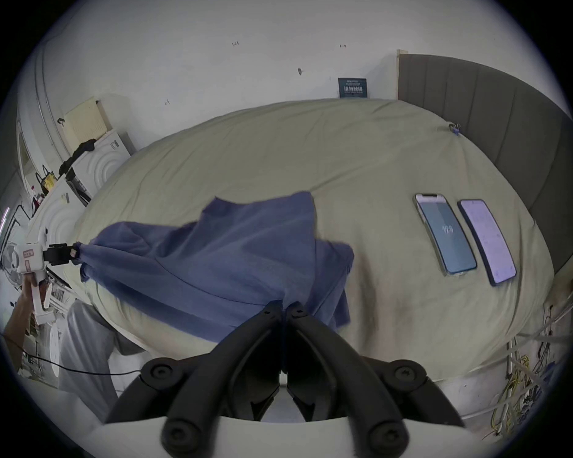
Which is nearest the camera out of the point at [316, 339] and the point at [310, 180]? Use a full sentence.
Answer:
Comparing how far the point at [316, 339] and the point at [310, 180] are from the camera, the nearer is the point at [316, 339].
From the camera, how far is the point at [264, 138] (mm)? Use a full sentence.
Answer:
The camera sees the point at [264, 138] at a depth of 457 mm.
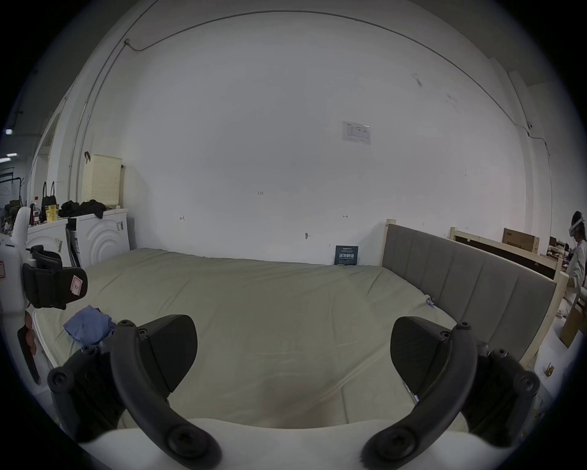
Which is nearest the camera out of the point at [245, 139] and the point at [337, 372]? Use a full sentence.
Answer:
Comparing how far the point at [245, 139] and the point at [337, 372] are from the camera, the nearer is the point at [337, 372].
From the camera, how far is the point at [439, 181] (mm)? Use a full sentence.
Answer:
The camera sees the point at [439, 181] at a depth of 1154 mm.
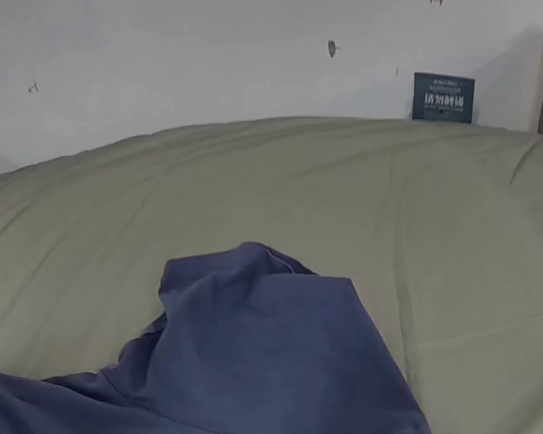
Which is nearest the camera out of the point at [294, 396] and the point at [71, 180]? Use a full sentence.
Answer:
Comparing how far the point at [294, 396] and the point at [71, 180] are from the camera, the nearer is the point at [294, 396].
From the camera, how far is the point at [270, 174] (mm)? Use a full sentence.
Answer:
The camera sees the point at [270, 174] at a depth of 497 mm.
